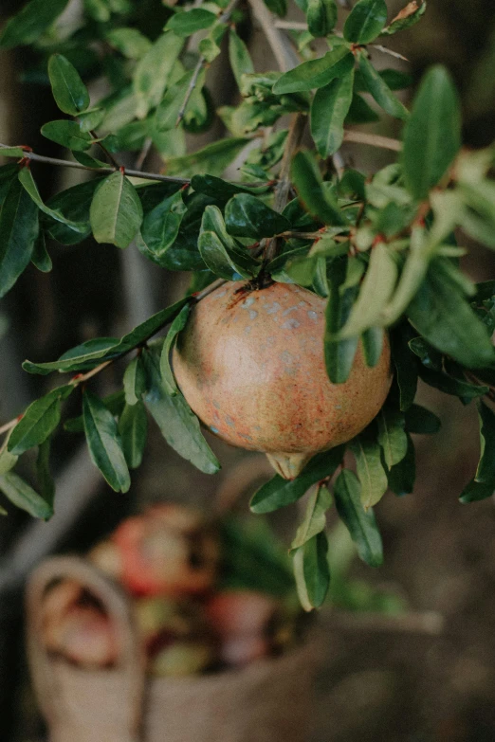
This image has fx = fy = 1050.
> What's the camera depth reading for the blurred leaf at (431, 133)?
13.3 inches
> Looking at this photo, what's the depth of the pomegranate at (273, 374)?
16.7 inches
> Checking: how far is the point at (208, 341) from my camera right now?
17.4 inches
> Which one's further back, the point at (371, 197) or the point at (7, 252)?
The point at (7, 252)
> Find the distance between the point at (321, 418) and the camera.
17.0 inches
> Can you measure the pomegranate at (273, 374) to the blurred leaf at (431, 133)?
5.0 inches
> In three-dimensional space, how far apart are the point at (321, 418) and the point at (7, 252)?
6.4 inches
